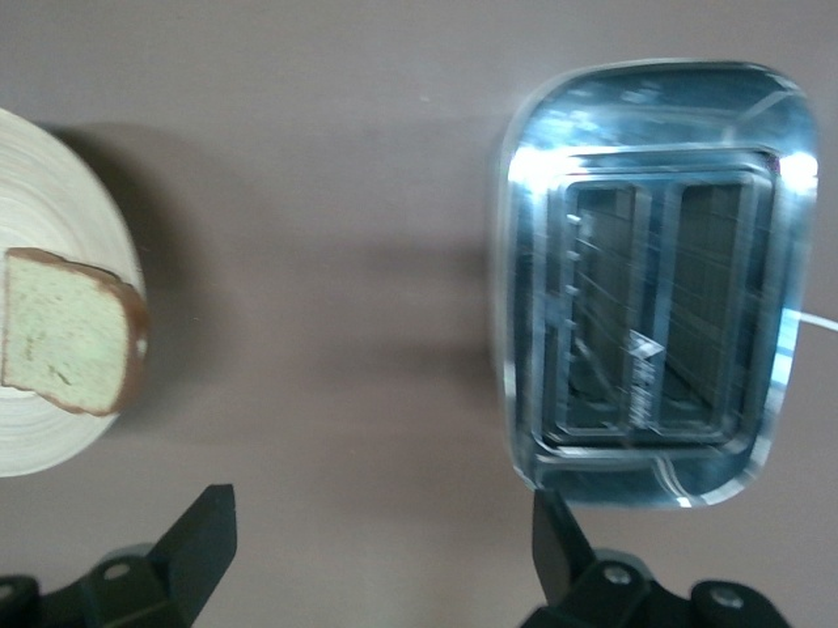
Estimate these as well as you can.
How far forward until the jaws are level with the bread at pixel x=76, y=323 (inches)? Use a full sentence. The forward offset of the bread at pixel x=76, y=323 from the gripper's fingertips along the gripper's pointing direction is 11.9 in.
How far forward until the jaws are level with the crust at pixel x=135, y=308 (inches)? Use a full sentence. The forward offset of the crust at pixel x=135, y=308 from the gripper's fingertips along the gripper's pointing direction is 11.4 in.
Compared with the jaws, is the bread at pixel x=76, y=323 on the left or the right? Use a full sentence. Relative to my fingers, the bread at pixel x=76, y=323 is on my left.
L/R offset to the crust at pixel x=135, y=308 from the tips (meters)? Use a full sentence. With respect to the gripper tips, the lateral displacement of the crust at pixel x=135, y=308 is 0.241 m to the left.
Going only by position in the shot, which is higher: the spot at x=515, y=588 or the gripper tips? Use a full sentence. In the shot, the gripper tips appear higher than the spot at x=515, y=588.
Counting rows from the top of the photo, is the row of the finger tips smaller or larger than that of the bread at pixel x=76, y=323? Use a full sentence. The row number is larger for the finger tips.
